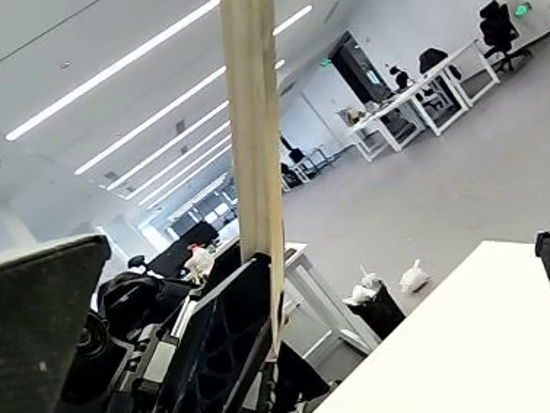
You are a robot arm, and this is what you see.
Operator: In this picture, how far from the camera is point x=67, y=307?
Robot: Approximately 8.4 cm.
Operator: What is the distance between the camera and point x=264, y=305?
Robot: Looks like 16.1 cm.
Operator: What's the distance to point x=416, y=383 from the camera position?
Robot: About 60.3 cm.
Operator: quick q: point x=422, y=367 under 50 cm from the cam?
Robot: nope
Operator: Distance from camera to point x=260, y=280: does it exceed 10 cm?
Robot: yep
